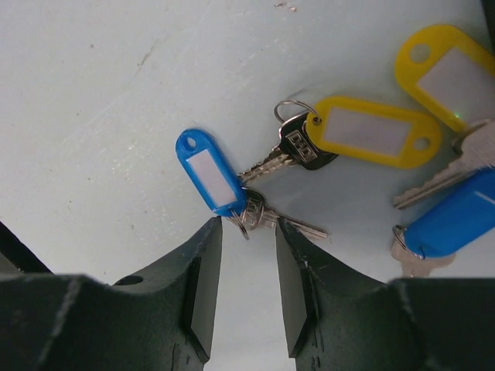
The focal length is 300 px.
distance gripper fingertips→the small silver key near column 476, row 147? Tell me briefly.
10 centimeters in a straight line.
To get my fingers lined up with the yellow-tagged key near column 445, row 71, which way and how far do I move sideways? Tell me briefly.
Estimate: 7 centimeters right.
how far to the blue key tag near column 203, row 161 from the fingertips
Tell me briefly.
4 centimeters in a straight line.
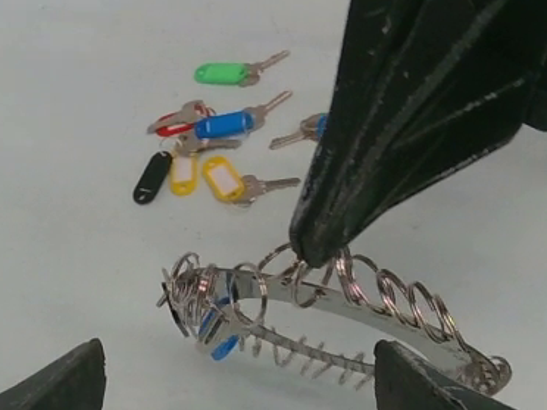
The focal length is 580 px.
distance gripper fingertips→the yellow-tagged key near column 219, row 174? Tell me briefly.
32 centimeters in a straight line.
how far to the small silver key near column 259, row 112 from the fingertips
Tell me briefly.
36 centimeters in a straight line.
